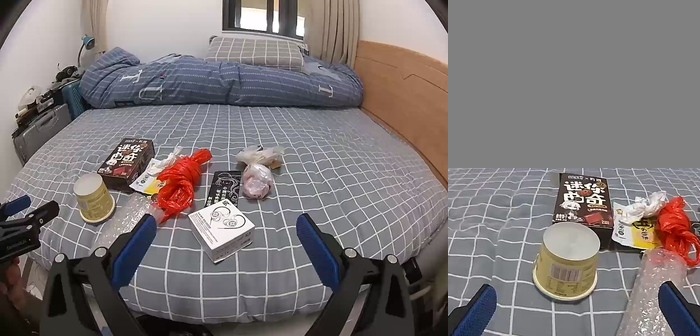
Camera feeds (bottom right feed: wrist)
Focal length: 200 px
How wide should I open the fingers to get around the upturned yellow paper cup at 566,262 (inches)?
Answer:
2.8
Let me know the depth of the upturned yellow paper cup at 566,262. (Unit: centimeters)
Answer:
20.6
